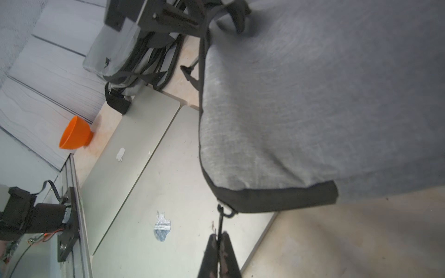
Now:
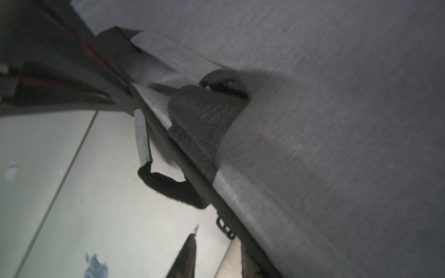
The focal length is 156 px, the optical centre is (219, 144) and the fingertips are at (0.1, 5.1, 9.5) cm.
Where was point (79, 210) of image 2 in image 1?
[157, 178]
